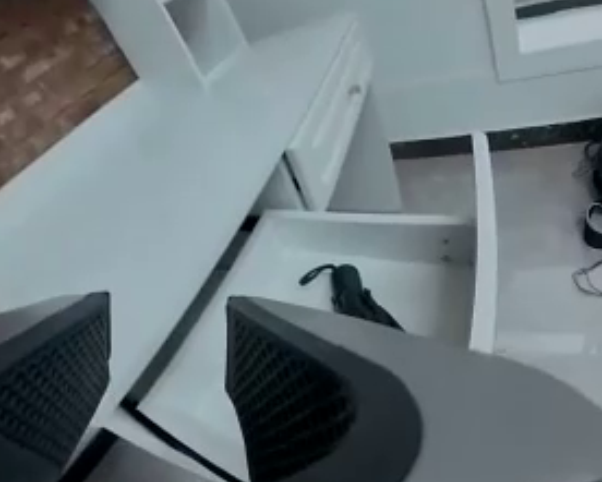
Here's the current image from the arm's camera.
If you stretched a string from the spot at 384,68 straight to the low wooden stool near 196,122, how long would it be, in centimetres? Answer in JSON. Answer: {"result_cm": null}
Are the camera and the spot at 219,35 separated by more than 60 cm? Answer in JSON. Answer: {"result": true}
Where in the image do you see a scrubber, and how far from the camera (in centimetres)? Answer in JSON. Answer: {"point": null, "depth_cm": null}
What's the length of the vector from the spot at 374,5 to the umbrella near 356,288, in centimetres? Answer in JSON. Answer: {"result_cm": 97.4}
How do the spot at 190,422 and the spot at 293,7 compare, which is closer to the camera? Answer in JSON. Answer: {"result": "spot at 190,422"}
